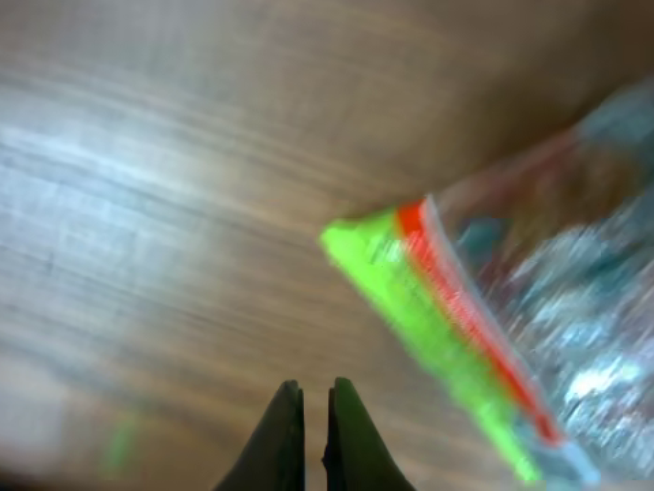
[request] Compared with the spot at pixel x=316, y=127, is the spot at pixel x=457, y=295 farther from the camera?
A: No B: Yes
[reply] B: Yes
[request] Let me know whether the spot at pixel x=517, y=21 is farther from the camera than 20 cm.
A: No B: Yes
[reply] A: No
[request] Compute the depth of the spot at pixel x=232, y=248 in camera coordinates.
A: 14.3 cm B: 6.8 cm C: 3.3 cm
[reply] A: 14.3 cm
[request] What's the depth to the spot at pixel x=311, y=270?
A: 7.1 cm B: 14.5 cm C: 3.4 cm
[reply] B: 14.5 cm
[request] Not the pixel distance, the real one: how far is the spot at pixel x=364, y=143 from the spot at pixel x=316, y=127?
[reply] 1.4 cm
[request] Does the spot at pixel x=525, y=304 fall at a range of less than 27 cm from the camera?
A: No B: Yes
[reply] B: Yes
